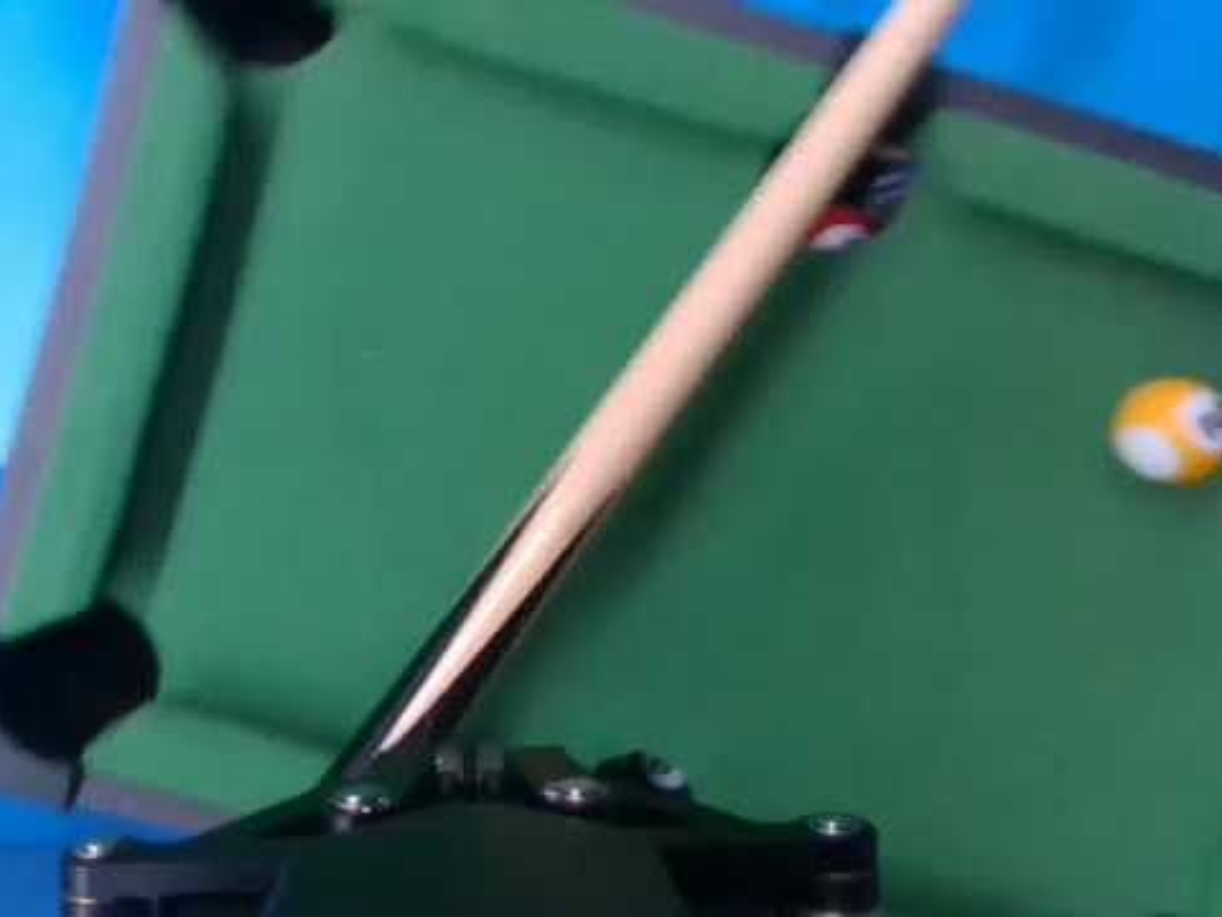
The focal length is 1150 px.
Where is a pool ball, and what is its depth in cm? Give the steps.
Pixel: (1172, 421)
Edges: (1173, 378), (1173, 482)
Size in the image = 482 − 378 = 104 px
Physical size ≈ 2.5 cm
Depth = focal length × physical size ÷ size in the image = 1150 × 2.5 ÷ 104 = 27.6 cm
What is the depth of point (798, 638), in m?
0.300
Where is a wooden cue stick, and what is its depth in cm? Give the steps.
Pixel: (734, 276)
Edges: (639, 351), (694, 392)
Size in the image = √((694 − 639)² + (392 − 351)²) = 69 px
Physical size ≈ 1.6 cm
Depth = focal length × physical size ÷ size in the image = 1150 × 1.6 ÷ 69 = 26.7 cm
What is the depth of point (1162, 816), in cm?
30.5
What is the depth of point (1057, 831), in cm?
30.5
